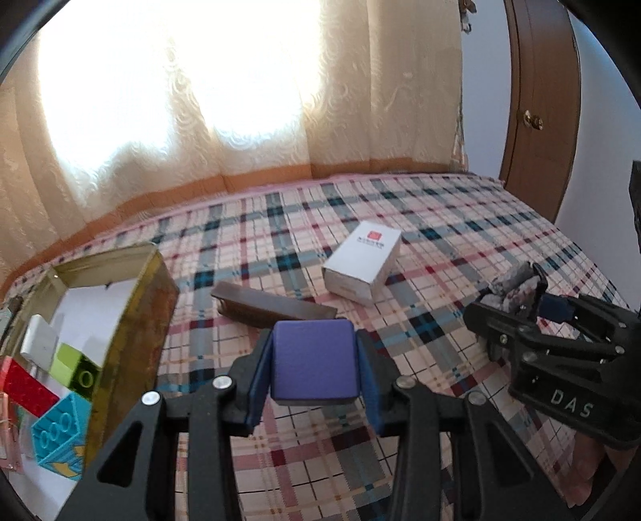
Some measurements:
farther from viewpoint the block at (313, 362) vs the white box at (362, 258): The white box
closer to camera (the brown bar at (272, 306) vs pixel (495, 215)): The brown bar at (272, 306)
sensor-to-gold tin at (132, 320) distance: 126 mm
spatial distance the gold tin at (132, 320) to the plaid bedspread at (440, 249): 284 mm
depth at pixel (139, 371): 121 mm
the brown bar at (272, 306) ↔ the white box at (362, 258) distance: 79 mm
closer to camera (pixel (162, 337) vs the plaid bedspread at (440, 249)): Pixel (162, 337)
